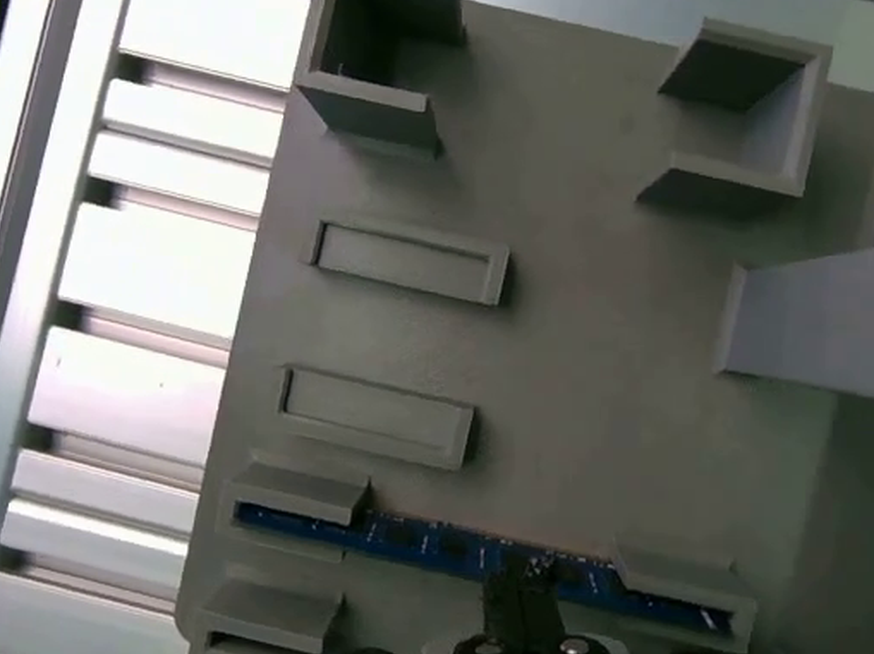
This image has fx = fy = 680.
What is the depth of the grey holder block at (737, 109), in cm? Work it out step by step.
True span ≈ 4.7 cm
Edge pixels: (715, 212), (755, 31)
Span in the image = sqrt((755 - 715)^2 + (212 - 31)^2) = 185 px
Depth = focal length * true span / span in the image = 680 * 4.7 / 185 = 17.3 cm
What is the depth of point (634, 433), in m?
0.202
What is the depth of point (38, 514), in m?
0.212
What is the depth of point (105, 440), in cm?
21.1
